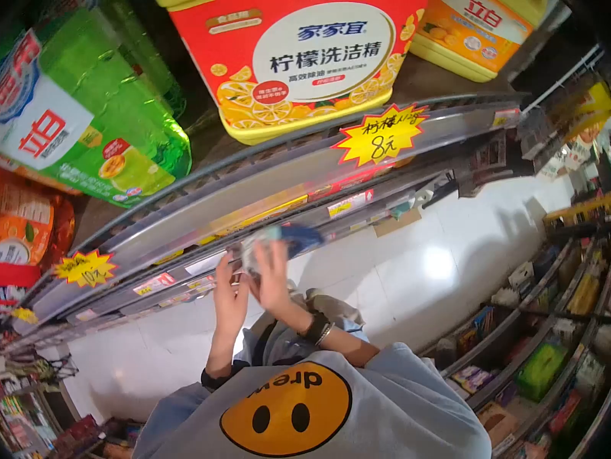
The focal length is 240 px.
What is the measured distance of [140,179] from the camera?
0.148m

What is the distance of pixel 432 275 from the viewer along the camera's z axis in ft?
4.854

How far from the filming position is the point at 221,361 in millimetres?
334

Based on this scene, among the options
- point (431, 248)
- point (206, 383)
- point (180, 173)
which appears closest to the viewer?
point (180, 173)

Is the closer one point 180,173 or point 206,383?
point 180,173

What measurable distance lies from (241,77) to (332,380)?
0.330m

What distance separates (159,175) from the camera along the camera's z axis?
163 mm

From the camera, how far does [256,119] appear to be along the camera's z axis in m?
0.146

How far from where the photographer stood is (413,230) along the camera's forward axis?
1.494 m

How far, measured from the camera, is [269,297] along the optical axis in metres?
0.404

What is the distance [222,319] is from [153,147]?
11.65 inches

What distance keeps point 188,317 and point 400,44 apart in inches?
66.81

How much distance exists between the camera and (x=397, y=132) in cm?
20.8

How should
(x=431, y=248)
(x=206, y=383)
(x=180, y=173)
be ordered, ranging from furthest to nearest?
1. (x=431, y=248)
2. (x=206, y=383)
3. (x=180, y=173)

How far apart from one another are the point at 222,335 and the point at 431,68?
511mm

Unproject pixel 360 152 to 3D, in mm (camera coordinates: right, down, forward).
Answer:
(53, -74, 214)

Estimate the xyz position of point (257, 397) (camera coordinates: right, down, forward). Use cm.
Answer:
(-6.4, 22.7, 25.5)

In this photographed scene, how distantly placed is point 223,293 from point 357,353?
256mm

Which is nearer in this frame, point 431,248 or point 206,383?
point 206,383

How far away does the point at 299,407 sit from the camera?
224mm

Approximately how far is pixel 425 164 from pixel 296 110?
1.290 ft

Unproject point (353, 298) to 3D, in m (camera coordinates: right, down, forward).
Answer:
(0.310, 0.438, 1.432)
